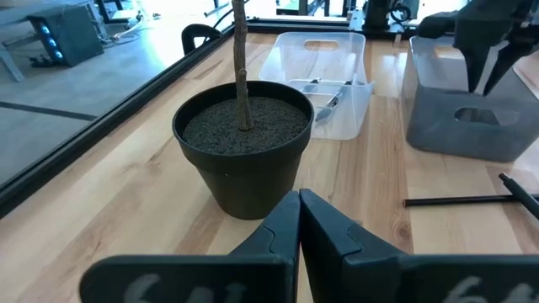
Distance from the claw tips to the plant pot near [244, 144] is estimated at 12.8 centimetres.
